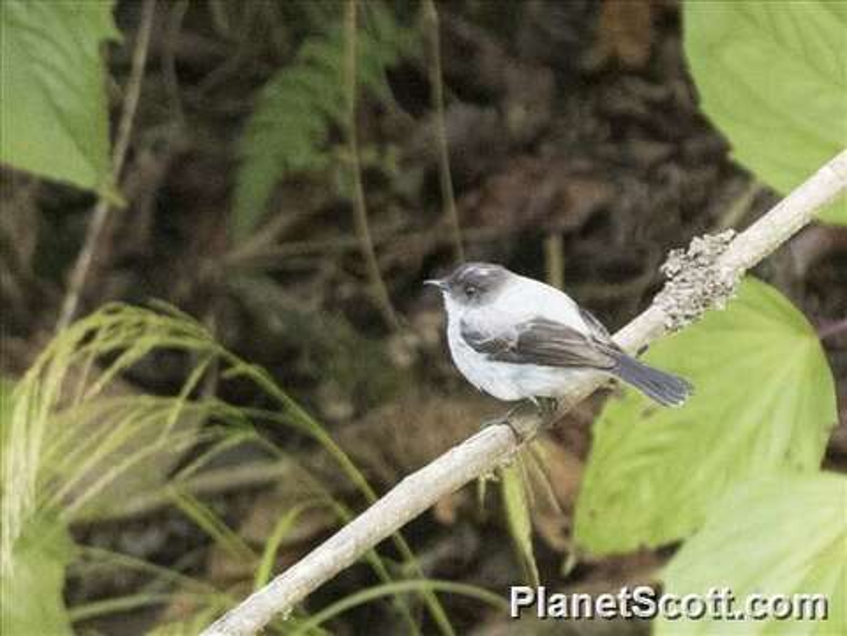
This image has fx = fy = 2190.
the small gray and white bird at (533, 338) grasp width = 4.1 cm.
farther of the small gray and white bird at (533, 338) and the green leaf at (712, 428) = The green leaf.
